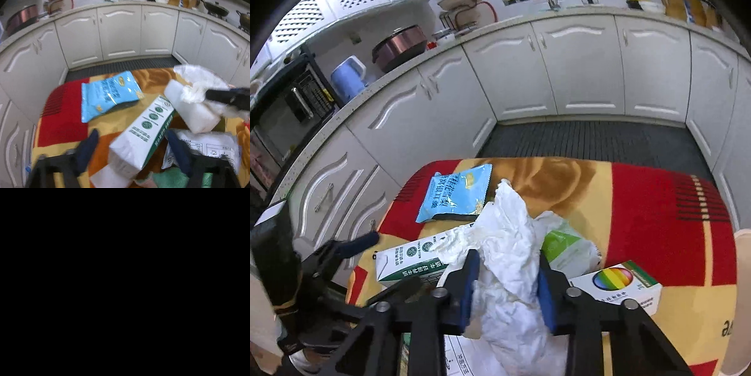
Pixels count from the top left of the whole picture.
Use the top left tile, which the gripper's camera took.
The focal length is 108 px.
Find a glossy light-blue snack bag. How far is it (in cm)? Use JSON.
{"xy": [108, 94], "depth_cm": 17.7}
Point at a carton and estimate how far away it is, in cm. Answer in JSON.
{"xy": [143, 134], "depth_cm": 10.2}
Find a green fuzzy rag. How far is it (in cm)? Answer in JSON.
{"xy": [168, 187], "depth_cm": 9.0}
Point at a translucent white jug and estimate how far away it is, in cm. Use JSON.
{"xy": [191, 112], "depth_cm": 11.2}
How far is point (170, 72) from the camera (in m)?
0.28
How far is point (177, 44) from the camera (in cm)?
114.2
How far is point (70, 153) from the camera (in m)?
0.07
